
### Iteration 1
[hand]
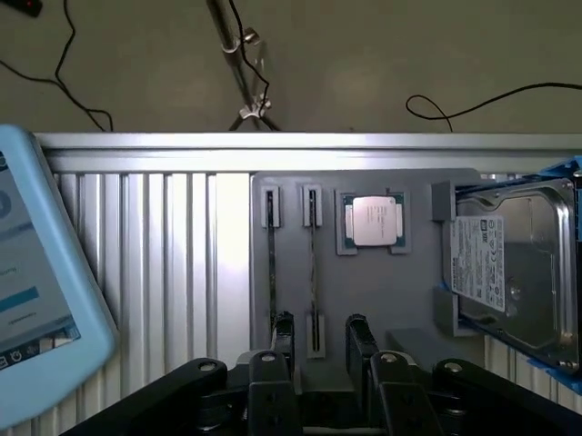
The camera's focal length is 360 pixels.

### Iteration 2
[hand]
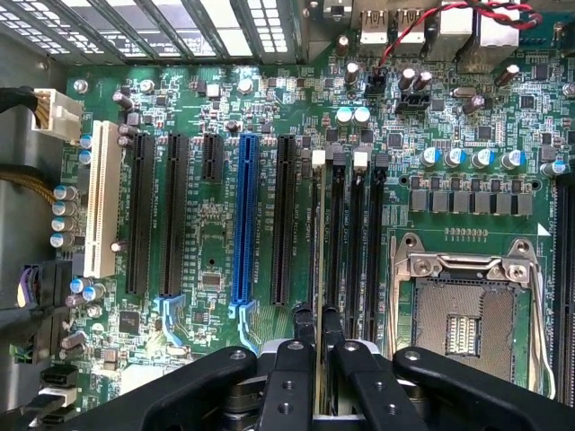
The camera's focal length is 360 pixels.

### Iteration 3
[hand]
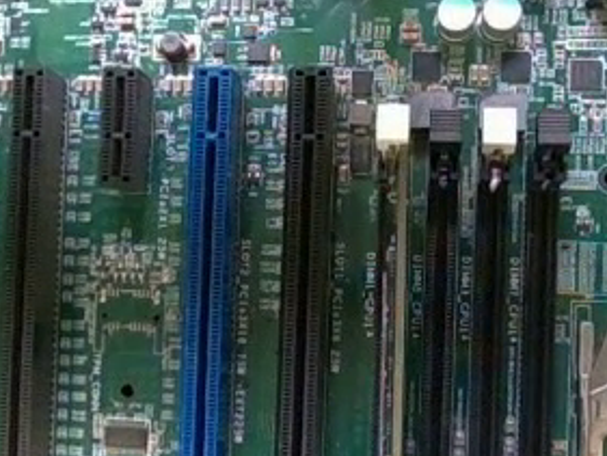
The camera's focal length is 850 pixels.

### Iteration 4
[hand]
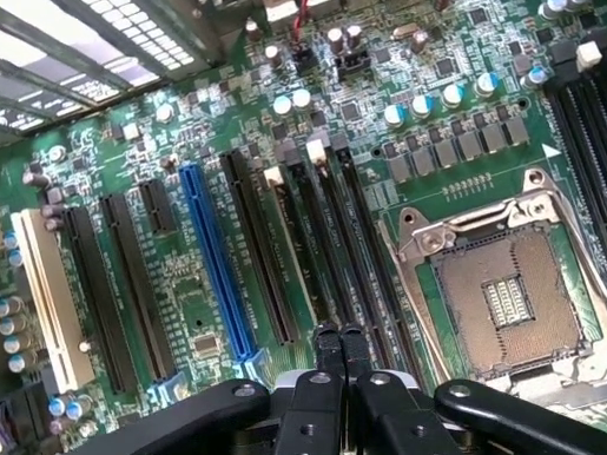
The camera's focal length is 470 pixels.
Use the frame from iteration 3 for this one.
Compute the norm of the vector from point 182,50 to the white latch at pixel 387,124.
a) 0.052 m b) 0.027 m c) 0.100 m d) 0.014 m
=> a)
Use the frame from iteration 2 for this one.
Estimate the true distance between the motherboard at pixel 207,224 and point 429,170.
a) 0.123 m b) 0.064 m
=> a)
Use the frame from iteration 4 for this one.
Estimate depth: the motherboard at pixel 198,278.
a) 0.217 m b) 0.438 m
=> a)
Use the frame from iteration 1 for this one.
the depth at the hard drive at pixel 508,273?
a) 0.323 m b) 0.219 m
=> b)
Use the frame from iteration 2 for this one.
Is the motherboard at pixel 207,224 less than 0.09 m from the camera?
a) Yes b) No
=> b)
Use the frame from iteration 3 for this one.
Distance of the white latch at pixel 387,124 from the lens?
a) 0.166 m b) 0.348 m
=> a)
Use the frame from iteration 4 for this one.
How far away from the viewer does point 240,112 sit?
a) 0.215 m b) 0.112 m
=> a)
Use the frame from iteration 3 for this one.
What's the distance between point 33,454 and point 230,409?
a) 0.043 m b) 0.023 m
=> a)
